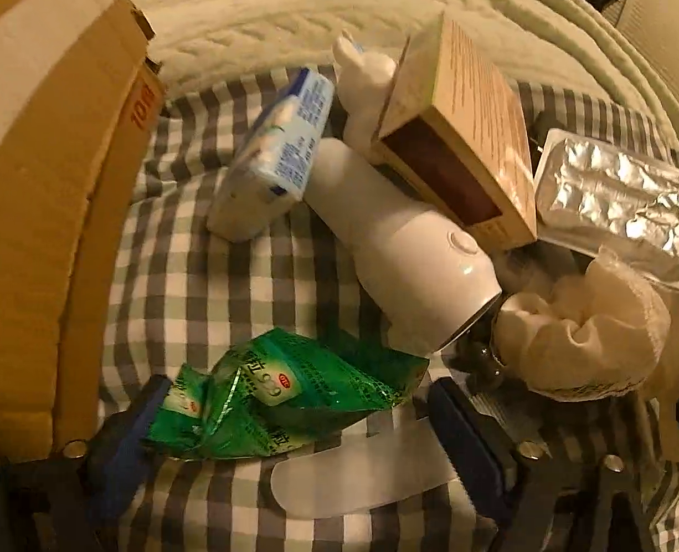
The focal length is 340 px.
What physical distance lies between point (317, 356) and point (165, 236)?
0.316 ft

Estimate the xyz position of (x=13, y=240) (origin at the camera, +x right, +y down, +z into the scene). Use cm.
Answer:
(-8.9, -1.1, 6.2)

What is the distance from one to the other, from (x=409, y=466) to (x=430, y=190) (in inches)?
3.83

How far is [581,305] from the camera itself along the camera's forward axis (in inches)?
4.12

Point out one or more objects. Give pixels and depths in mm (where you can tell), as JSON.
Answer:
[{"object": "bundled white cloth", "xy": [585, 339], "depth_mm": 95}, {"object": "tan carton", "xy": [469, 145], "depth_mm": 98}, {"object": "white strip", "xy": [358, 478], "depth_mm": 99}, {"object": "silver blister pack", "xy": [624, 200]}, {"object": "blue-white box", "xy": [275, 162], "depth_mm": 106}, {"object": "cardboard box", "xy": [9, 184]}]

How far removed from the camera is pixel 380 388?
95mm

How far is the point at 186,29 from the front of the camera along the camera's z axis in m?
0.18

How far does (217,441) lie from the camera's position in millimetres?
85

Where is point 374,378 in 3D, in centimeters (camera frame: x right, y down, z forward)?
(1.1, 3.0, 9.7)

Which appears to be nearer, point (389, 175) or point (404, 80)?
point (404, 80)

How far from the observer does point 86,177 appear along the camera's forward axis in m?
0.10

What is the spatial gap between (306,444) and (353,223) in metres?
0.08

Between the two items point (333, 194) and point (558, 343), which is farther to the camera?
point (333, 194)

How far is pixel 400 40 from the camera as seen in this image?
7.15 inches

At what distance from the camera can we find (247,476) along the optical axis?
0.10 metres

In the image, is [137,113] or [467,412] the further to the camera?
[137,113]

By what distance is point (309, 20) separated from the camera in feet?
0.59
